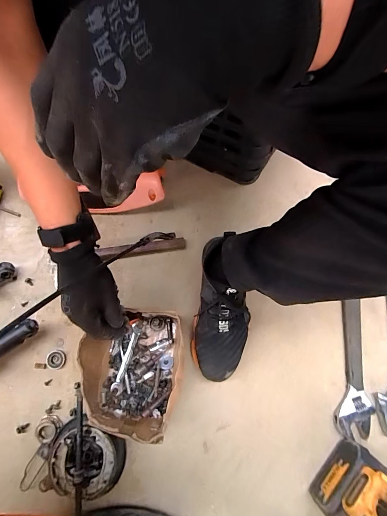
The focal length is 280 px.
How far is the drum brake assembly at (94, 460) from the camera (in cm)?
47.8
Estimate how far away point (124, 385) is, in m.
0.453
